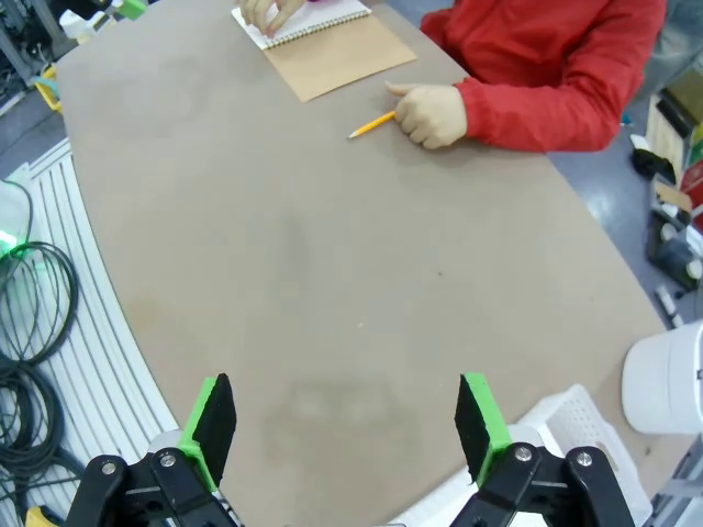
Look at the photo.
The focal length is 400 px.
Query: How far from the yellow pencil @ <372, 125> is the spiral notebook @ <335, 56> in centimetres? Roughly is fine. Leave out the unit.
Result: 16
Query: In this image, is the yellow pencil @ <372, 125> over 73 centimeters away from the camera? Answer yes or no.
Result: No.
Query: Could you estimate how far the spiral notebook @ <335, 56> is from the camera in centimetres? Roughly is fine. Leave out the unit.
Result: 56
